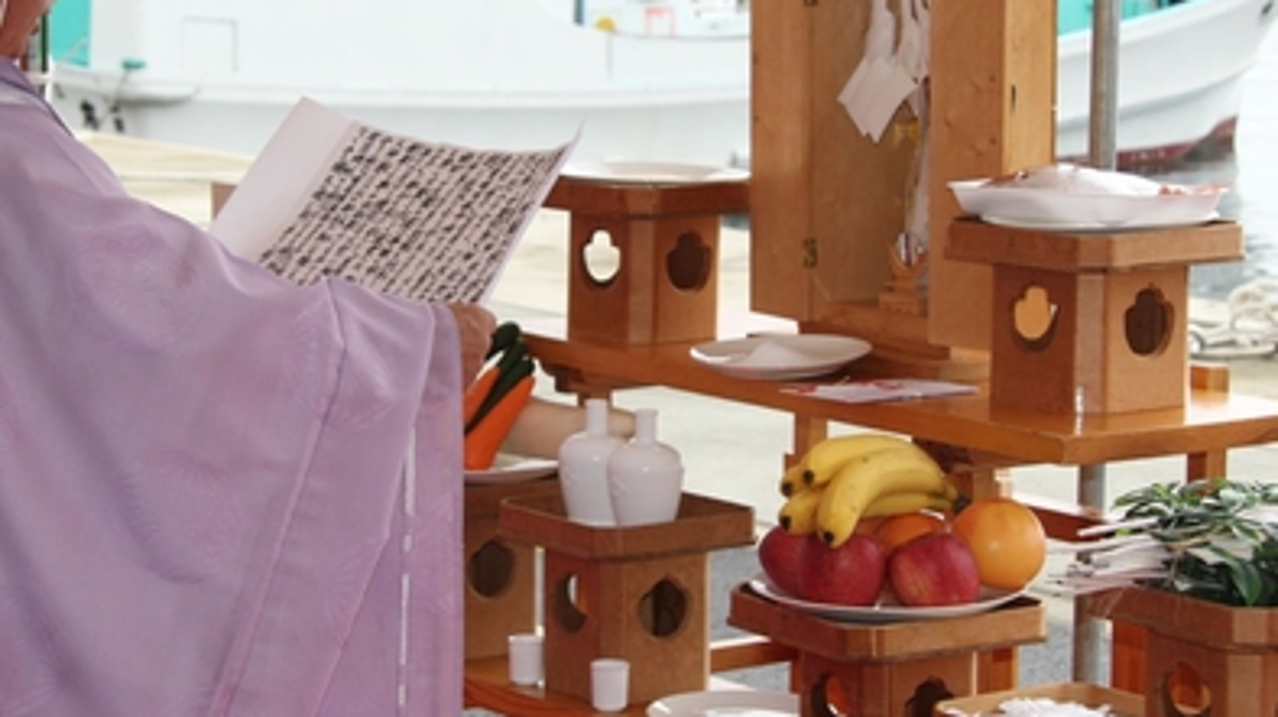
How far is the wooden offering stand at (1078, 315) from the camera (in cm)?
253.5
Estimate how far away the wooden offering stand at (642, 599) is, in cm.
282.0
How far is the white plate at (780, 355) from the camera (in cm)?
283.6
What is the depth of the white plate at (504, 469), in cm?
314.6
